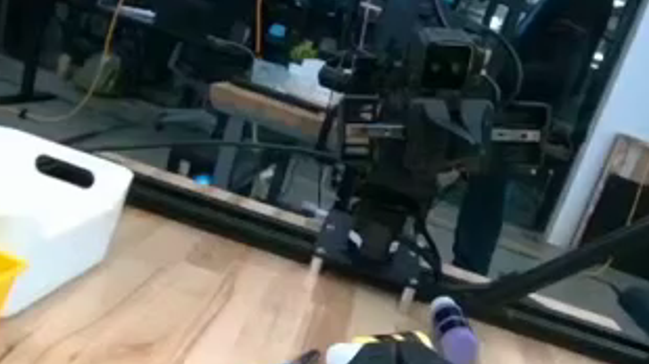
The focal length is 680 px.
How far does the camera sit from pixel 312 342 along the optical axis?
571 millimetres

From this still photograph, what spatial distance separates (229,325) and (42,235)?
16.9 centimetres

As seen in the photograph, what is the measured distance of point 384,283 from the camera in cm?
74.6

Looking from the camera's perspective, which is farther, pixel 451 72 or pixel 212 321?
pixel 451 72

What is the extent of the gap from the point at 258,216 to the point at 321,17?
3.882 m

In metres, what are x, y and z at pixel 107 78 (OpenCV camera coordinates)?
(-1.481, -0.696, 4.777)

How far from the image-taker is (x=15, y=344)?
43.6cm

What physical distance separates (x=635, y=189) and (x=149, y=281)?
489.2 centimetres

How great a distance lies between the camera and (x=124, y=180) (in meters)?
0.601

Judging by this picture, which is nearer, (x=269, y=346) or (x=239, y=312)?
(x=269, y=346)

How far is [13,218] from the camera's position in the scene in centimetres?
43.2

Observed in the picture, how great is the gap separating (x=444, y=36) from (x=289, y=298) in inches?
10.92

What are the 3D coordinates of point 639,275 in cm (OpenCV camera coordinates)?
(222.1, 65.7, 467.2)

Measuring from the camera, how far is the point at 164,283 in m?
0.597

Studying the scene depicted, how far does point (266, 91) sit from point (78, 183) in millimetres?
1590

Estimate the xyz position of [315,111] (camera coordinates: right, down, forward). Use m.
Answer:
(-0.027, -0.203, 2.064)

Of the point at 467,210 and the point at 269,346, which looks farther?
the point at 467,210

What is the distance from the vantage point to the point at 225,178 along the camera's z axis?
218.7 cm

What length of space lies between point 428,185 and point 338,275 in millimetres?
141

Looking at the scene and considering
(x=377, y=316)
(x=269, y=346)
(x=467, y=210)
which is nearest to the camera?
(x=269, y=346)

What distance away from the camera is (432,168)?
57.0cm

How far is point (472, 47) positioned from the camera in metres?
0.593

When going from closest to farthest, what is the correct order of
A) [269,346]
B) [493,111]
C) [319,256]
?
[269,346] < [493,111] < [319,256]
